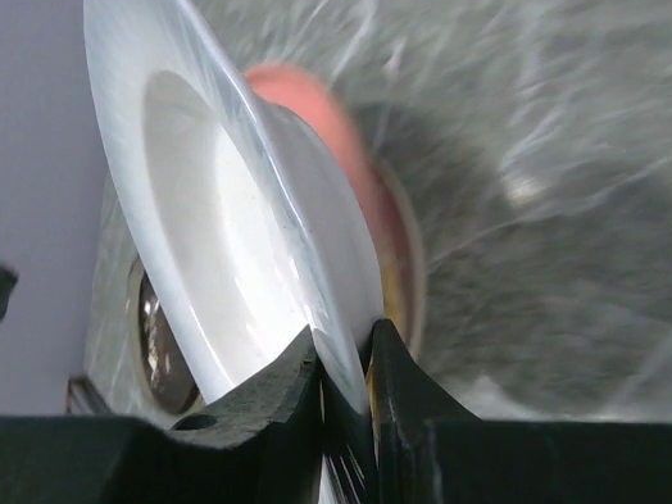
Input: Can you tell how far pixel column 17, row 245 is from the camera?
Output: 67.9 cm.
Input: Checking: how far is pixel column 258, row 459 from my camera right now?
Output: 5.4 cm.
Input: From this vantage point, how far off is pixel column 64, row 78?
Output: 67.3 cm.
Input: Which one is closer up, pixel column 523, row 372 or pixel column 319, row 409?
Output: Pixel column 319, row 409.
Input: From this vantage point, how far off is pixel column 33, row 240?
Output: 69.1 cm.
Input: Pixel column 472, row 280 is how far from the camera?
Output: 25.4 cm.
Input: How far are pixel column 523, row 372 and pixel column 64, row 78 from each other?
Output: 68.3 cm.
